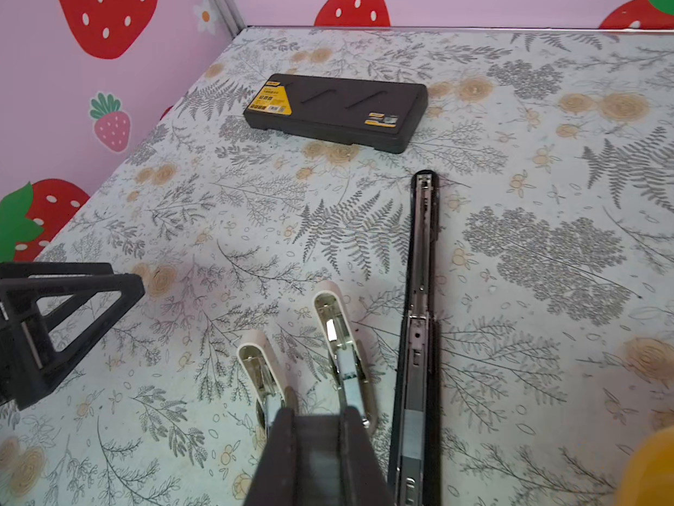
Please compute the straight-line distance between the surface at column 584, row 57 and the surface at column 118, row 123. Report lengths in centimeters. Answer in a sentence.
They're about 70.3 cm apart.
Hey, which is nearer the camera, the surface at column 584, row 57 or the surface at column 461, row 313? Answer in a sentence.
The surface at column 461, row 313 is closest.
Is the surface at column 513, row 304 nearer the camera than the surface at column 433, row 67 is?
yes
Tell me the distance between the camera and the surface at column 288, row 212. Report lengths in centimeters. Tell me briefly.
42.6 cm, roughly.
